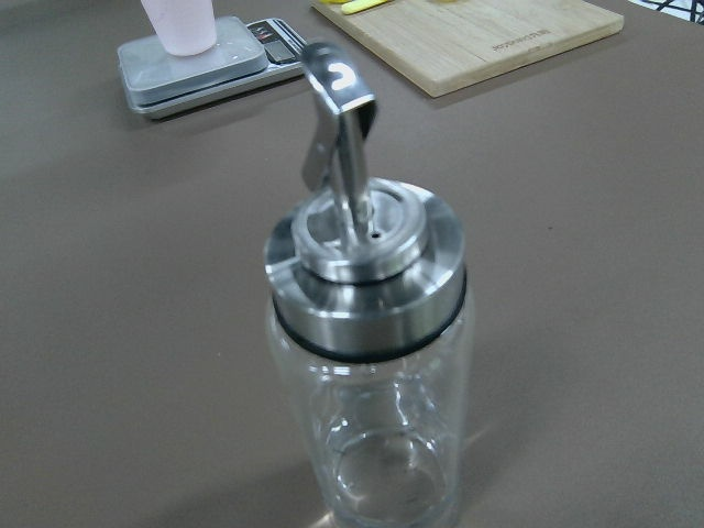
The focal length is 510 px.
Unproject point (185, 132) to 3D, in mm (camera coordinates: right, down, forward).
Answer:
(-167, -129, 506)

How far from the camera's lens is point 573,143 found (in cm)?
42.2

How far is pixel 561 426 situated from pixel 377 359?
179 mm

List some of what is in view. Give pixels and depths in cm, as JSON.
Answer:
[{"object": "bottle", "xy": [369, 364], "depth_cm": 12.3}]

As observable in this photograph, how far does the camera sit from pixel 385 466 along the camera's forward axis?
15.8 centimetres

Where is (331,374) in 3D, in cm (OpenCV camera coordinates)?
(-0.5, 2.8, 12.7)

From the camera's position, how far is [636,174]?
0.386 metres

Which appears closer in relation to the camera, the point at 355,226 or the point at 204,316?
the point at 355,226

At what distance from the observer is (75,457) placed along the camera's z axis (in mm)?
276

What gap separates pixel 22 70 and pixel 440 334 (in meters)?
0.761

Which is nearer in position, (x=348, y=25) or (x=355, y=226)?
(x=355, y=226)

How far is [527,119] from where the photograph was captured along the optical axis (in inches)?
17.92

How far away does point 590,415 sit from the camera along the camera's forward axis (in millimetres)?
260

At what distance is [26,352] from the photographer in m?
0.331

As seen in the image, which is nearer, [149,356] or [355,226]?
[355,226]

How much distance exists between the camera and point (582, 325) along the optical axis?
11.73 inches

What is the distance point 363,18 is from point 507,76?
0.687 ft

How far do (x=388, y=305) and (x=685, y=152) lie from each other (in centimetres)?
39.0
